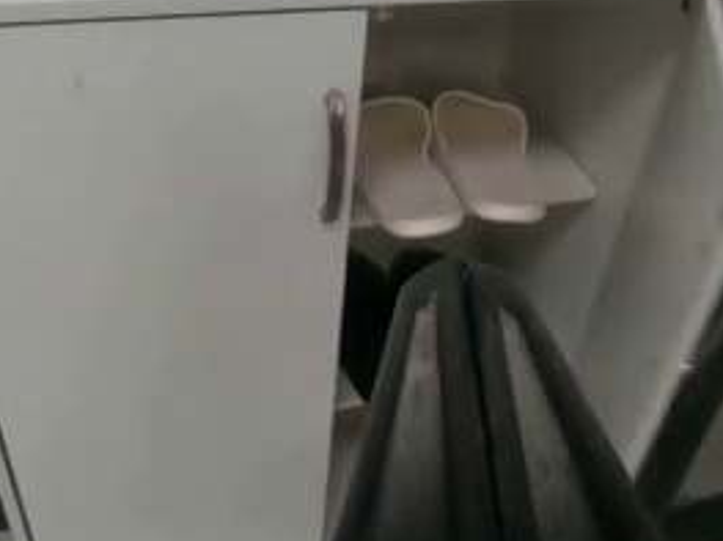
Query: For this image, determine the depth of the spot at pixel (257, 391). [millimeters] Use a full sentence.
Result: The range from the camera to the spot at pixel (257, 391) is 571 mm.
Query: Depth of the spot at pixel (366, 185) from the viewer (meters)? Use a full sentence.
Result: The distance from the camera to the spot at pixel (366, 185) is 0.597 m.
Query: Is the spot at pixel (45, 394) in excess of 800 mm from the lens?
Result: no
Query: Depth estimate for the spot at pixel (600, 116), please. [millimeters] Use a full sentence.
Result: The distance from the camera to the spot at pixel (600, 116) is 635 mm.
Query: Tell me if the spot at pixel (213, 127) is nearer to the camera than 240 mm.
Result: no
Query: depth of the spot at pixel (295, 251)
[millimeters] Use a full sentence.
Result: The spot at pixel (295, 251) lies at roughly 509 mm from the camera.
